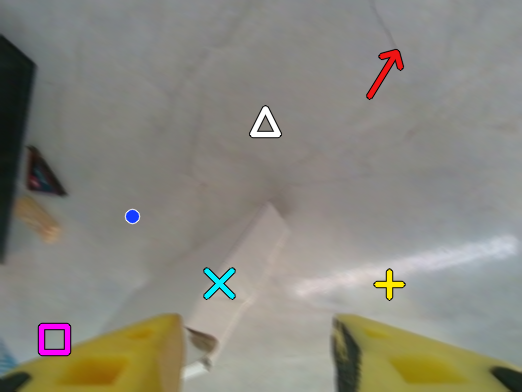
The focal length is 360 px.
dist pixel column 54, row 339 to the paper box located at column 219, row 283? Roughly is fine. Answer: 20 inches.
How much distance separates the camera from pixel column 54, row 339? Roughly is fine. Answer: 22 inches.
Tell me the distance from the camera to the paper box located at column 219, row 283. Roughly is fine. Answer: 8 inches.
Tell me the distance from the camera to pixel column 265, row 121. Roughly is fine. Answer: 11 inches.
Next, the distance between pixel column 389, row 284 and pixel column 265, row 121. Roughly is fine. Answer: 6 inches.
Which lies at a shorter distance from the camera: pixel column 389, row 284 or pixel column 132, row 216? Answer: Pixel column 389, row 284.
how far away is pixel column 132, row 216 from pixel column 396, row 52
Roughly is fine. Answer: 11 inches.
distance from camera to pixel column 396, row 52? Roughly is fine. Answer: 9 inches.
